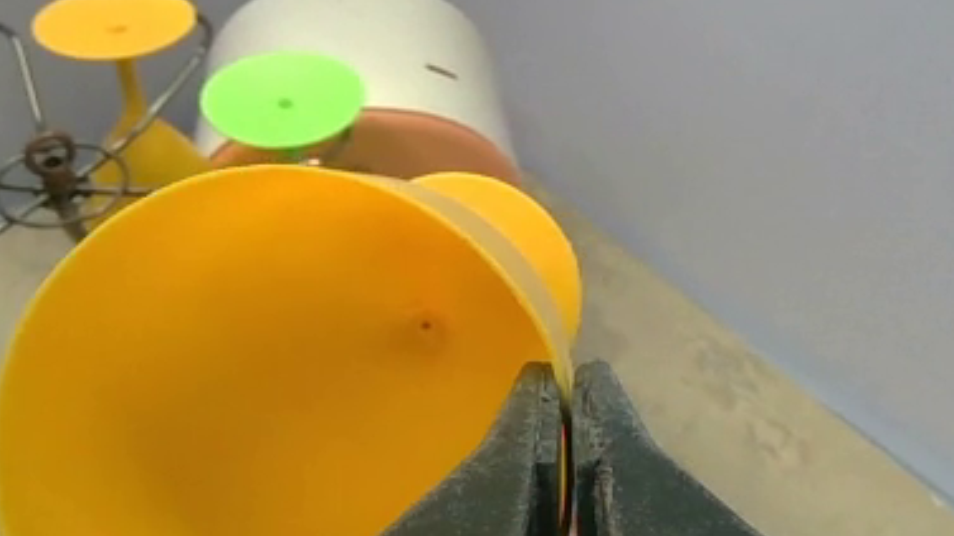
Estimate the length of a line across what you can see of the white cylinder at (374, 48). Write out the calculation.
Physical span ~ 19.2 cm
Edge pixels: (237, 10), (497, 83)
Span in pixels = sqrt((497 - 237)**2 + (83 - 10)**2) = 270 px
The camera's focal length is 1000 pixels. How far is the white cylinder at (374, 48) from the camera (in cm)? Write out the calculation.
Distance from the camera = focal length * physical span / span in pixels = 1000 * 19.2 / 270 = 71.1 cm
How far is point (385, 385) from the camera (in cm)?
18.4
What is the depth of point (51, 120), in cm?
88.8
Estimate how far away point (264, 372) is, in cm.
17.4
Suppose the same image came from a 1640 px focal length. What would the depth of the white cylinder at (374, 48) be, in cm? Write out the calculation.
Distance from the camera = focal length * physical span / span in pixels = 1640 * 19.2 / 270 = 116.6 cm
